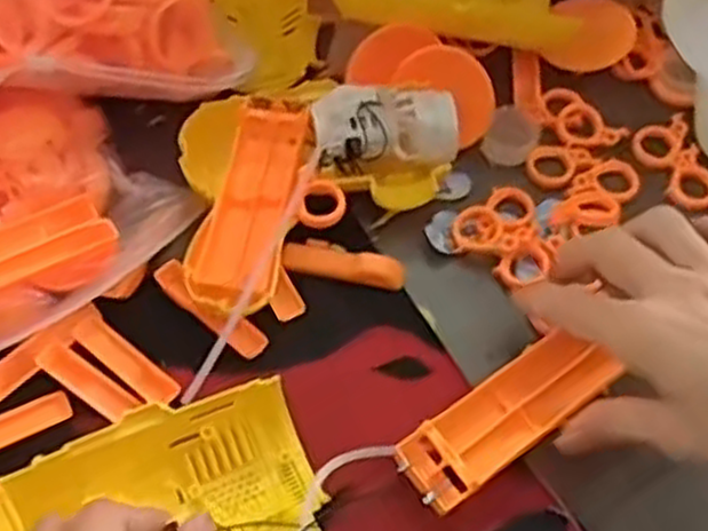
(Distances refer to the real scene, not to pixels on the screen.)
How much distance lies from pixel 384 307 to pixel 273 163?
92mm

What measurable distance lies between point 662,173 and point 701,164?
0.022m

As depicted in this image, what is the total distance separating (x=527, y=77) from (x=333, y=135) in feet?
0.415

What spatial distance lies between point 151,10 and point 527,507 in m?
0.284

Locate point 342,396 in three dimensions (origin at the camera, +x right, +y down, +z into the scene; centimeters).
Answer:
(-0.5, 5.9, 39.8)

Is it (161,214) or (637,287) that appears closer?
(637,287)

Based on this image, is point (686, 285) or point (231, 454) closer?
point (686, 285)

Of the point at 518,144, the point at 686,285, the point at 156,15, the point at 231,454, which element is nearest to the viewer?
the point at 686,285

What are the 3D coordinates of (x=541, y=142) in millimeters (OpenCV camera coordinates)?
(100, -66, 480)

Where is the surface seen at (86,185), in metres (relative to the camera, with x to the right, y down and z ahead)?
(-0.129, -0.038, 0.423)

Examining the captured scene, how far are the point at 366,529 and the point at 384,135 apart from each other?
0.187m

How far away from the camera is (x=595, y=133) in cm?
48.0

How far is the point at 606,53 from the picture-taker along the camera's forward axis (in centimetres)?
50.1

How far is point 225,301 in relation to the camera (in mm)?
399

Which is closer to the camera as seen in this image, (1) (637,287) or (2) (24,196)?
(1) (637,287)

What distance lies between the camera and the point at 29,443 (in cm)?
38.9

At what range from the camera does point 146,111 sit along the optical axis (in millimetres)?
491

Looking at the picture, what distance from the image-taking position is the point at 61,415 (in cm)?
39.4

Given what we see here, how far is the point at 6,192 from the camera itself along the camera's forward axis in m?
0.410

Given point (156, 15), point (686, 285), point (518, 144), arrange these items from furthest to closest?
1. point (518, 144)
2. point (156, 15)
3. point (686, 285)

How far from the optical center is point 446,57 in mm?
452

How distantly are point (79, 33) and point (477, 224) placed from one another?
213 mm

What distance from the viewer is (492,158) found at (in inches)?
18.66
